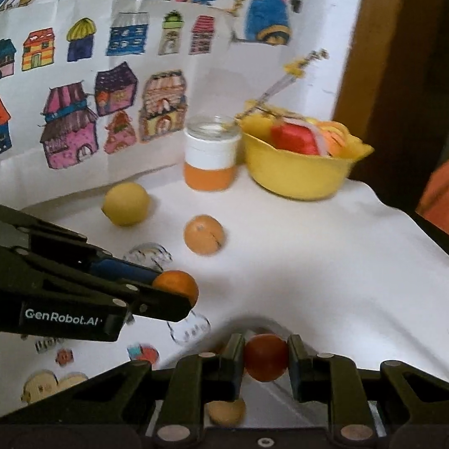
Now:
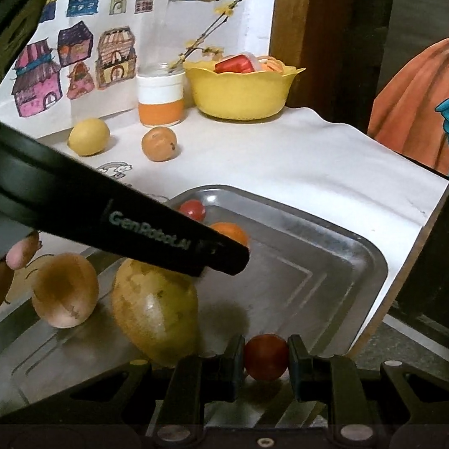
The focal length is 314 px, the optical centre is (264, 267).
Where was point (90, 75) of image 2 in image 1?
[132, 127]
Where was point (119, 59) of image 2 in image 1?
[167, 109]
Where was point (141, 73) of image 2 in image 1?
[191, 128]
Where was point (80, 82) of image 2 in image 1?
[120, 135]
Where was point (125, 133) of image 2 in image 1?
[168, 197]
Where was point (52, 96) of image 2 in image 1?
[86, 148]
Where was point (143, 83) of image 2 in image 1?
[191, 143]
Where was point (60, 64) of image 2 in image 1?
[97, 113]
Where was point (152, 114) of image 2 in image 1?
[198, 178]
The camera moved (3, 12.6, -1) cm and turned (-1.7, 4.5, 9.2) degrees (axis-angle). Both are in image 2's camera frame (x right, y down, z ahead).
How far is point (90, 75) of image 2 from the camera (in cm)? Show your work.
In image 1: (132, 127)
Lens distortion: too large to triangulate
Depth by eye: about 35.6 cm
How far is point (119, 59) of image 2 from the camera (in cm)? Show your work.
In image 1: (167, 109)
Lens distortion: too large to triangulate
Depth by eye: about 38.4 cm
